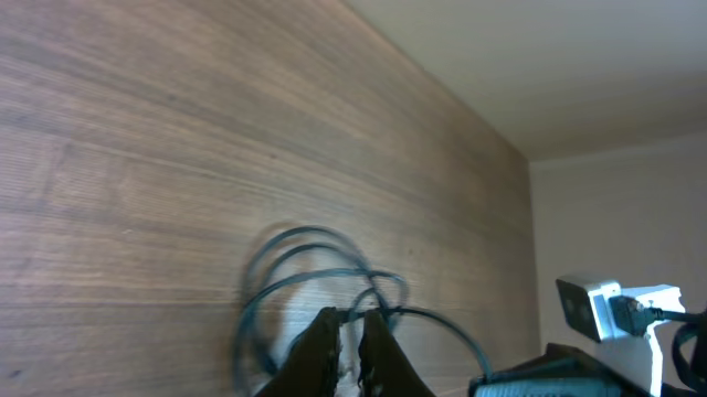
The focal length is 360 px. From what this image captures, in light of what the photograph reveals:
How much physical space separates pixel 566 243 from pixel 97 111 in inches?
36.98

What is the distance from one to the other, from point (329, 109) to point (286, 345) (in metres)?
0.261

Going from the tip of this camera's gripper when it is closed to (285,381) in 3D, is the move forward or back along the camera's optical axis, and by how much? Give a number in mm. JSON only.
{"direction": "back", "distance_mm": 37}

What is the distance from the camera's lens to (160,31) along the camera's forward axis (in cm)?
29.0

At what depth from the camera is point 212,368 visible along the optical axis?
28.7 cm

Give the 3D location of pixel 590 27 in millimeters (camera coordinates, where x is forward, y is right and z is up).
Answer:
(485, 324, 237)

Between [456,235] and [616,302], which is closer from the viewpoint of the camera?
[616,302]

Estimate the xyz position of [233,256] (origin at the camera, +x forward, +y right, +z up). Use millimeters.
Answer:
(312, -105, -50)

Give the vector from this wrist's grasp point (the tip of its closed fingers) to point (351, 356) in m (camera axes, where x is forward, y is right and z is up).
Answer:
(0.288, -0.002, -0.135)

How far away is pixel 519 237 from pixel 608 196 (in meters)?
0.225

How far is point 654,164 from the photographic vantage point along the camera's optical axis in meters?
0.773

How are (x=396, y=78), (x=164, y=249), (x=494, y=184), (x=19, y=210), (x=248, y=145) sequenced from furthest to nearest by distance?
(x=494, y=184), (x=396, y=78), (x=248, y=145), (x=164, y=249), (x=19, y=210)

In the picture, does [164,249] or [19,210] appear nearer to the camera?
[19,210]

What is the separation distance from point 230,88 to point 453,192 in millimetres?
417

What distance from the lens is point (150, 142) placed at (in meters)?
0.274

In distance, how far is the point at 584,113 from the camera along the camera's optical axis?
699mm

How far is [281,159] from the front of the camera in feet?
1.188

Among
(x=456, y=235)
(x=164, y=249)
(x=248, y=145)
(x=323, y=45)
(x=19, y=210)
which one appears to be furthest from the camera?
(x=456, y=235)

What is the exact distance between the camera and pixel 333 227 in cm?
40.3

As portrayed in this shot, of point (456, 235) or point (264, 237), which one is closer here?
point (264, 237)

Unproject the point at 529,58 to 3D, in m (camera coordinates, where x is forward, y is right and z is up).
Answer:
(0.557, 0.275, 0.221)

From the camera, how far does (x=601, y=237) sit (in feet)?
2.661

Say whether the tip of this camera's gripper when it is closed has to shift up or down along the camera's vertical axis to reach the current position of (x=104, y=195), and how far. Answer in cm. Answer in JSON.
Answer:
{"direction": "up", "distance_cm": 3.6}

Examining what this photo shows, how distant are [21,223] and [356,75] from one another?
1.210ft

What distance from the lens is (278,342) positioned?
0.334 m

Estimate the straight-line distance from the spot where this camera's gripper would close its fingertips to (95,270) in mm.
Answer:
225

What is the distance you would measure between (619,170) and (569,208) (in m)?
0.134
